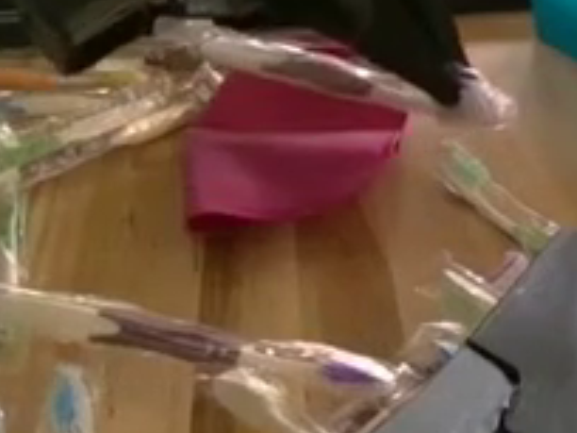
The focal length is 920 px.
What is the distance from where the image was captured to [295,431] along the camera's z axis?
1.198ft

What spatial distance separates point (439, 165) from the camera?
1.687 feet

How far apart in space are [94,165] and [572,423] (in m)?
0.504

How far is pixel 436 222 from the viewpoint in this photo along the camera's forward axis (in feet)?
1.558

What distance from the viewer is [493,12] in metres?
0.692

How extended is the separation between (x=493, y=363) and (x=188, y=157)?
452 mm

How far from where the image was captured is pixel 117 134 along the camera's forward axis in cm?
56.4

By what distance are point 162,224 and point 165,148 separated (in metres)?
0.074

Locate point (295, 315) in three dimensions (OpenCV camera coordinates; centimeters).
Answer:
(0.5, 4.3, 43.1)

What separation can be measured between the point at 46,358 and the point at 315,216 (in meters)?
0.140

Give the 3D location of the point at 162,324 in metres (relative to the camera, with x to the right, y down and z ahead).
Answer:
(-0.048, 0.042, 0.407)

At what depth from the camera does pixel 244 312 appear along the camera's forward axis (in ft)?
1.426

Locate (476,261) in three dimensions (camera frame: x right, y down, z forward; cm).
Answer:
(9.1, 2.3, 44.5)

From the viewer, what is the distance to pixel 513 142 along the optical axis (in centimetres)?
53.1

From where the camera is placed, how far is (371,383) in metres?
0.379

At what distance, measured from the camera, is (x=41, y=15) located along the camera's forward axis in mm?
255

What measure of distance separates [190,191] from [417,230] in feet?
0.373

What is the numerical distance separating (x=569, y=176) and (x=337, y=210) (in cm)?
12.9
